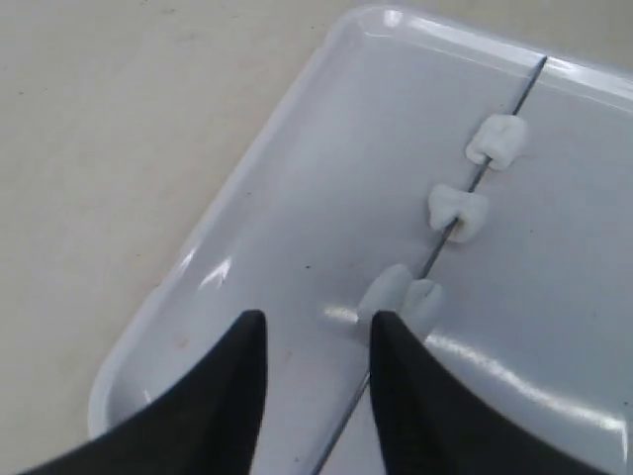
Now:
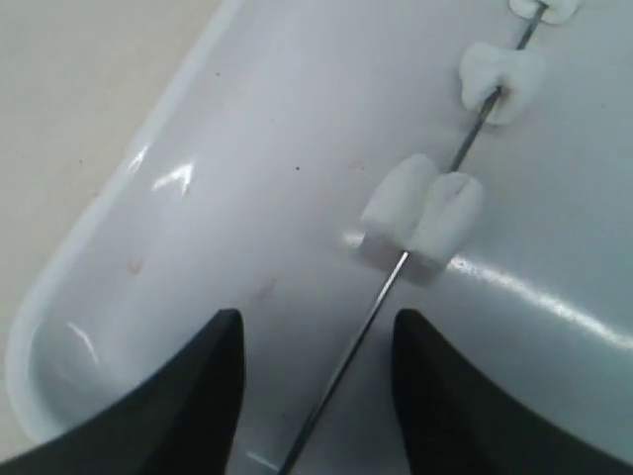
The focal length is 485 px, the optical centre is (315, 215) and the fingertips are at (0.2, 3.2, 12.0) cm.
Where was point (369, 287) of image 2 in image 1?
[362, 360]
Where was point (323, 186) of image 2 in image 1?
[329, 285]
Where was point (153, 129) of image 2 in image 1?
[201, 233]
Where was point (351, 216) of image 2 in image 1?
[349, 308]
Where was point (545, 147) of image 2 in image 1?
[489, 263]
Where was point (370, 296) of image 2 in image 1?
[363, 368]
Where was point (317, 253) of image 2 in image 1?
[324, 336]
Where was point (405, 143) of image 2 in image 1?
[388, 251]
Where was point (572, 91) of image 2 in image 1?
[508, 223]
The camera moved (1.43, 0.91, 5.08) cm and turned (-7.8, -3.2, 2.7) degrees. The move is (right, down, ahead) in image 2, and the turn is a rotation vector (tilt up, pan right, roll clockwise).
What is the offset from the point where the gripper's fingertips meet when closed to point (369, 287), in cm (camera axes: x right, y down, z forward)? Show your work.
In image 1: (362, 360)
Lens distortion: small
Without the rotation = (362, 360) rotated by (7.8, 3.2, -2.7) degrees = (393, 288)
Parallax in x = 393 − 369 = 24 px
Pixels from centre = 393 − 315 = 78 px
Depth = (focal length × move right − pixels from centre × move ahead) ÷ parallax = (485 × 1.43 − 78 × 5.08) ÷ 24 = (693.55 − 396.24) ÷ 24 = 297.31 ÷ 24 = 12.4 cm
Right of the camera = (x − centre x) × depth ÷ focal length = (369 − 315) × 12.4 ÷ 485 = 1.4 cm
Down from the camera = (y − centre y) × depth ÷ focal length = (287 − 215) × 12.4 ÷ 485 = 1.8 cm
From the fingertips = (right, down, depth) − fingertips = (1.4, 1.8, 12.4) − (0.2, 3.2, 12.0) = (1.2, -1.4, 0.4) cm
Between the fingers? maybe
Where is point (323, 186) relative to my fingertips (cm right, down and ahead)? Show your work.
In image 1: (329, 285)
Lens distortion: small
Without the rotation = (329, 285) rotated by (7.8, 3.2, -2.7) degrees = (358, 217)
Parallax in x = 358 − 323 = 35 px
Pixels from centre = 358 − 315 = 43 px
Depth = (focal length × move right − pixels from centre × move ahead) ÷ parallax = (485 × 1.43 − 43 × 5.08) ÷ 35 = (693.55 − 218.44) ÷ 35 = 475.11 ÷ 35 = 13.6 cm
Right of the camera = (x − centre x) × depth ÷ focal length = (323 − 315) × 13.6 ÷ 485 = 0.2 cm
Down from the camera = (y − centre y) × depth ÷ focal length = (186 − 215) × 13.6 ÷ 485 = -0.8 cm
From the fingertips = (right, down, depth) − fingertips = (0.2, -0.8, 13.6) − (0.2, 3.2, 12.0) = (0.0, -4.0, 1.6) cm
Between the fingers? no
